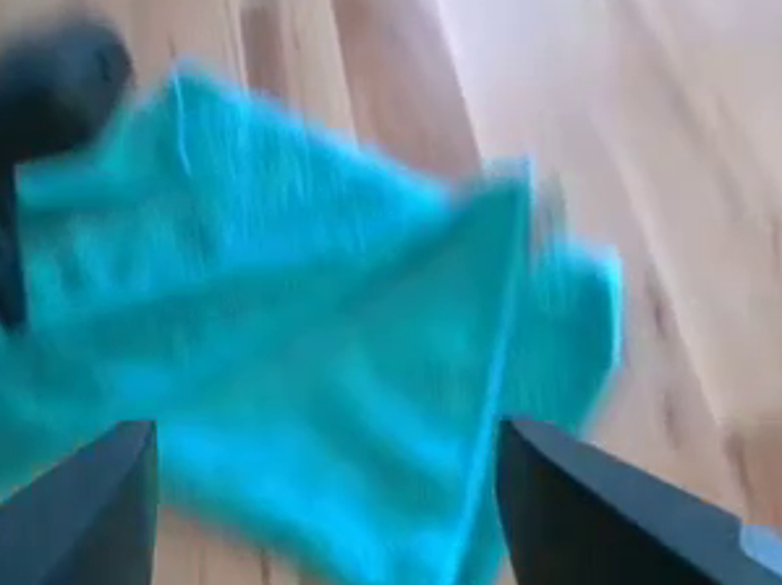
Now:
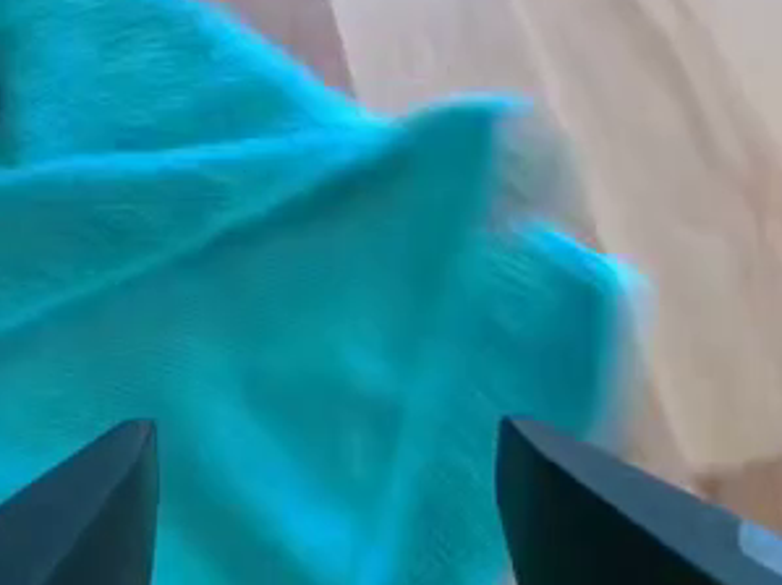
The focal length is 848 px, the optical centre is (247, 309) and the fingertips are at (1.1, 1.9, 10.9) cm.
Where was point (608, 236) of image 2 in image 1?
[655, 250]
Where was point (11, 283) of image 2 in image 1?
[222, 336]
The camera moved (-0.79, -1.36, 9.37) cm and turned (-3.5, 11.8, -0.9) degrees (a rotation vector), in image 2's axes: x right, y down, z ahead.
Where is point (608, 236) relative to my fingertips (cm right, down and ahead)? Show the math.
Same point in image 1: (655, 250)
Lens distortion: small
Corrected for the turn = (655, 250) rotated by (3.5, -11.8, 0.9) degrees = (460, 208)
Disparity in x = 460 - 608 = -148 px
Pixels from centre = 460 - 247 = 213 px
Depth = (focal length * move right - pixels from centre * move ahead) / disparity = (848 * (-0.79) - 213 * 9.37) / (-148) = (-669.92 - 1995.81) / (-148) = -2665.73 / (-148) = 18.0 cm
Right of the camera = (x - centre x) * depth / focal length = (608 - 247) * 18.0 / 848 = 7.7 cm
Down from the camera = (y - centre y) * depth / focal length = (236 - 309) * 18.0 / 848 = -1.5 cm
From the fingertips = (right, down, depth) - fingertips = (7.7, -1.5, 18.0) - (1.1, 1.9, 10.9) = (6.6, -3.4, 7.1) cm
Between the fingers? no
